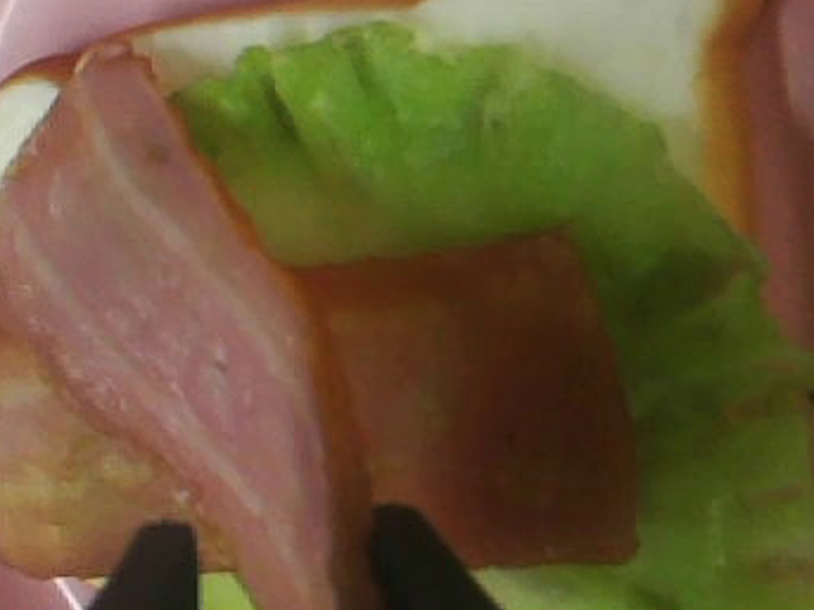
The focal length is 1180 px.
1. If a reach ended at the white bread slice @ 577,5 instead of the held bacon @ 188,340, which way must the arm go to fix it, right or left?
left
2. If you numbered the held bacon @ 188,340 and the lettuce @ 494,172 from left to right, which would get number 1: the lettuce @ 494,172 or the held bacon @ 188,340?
the held bacon
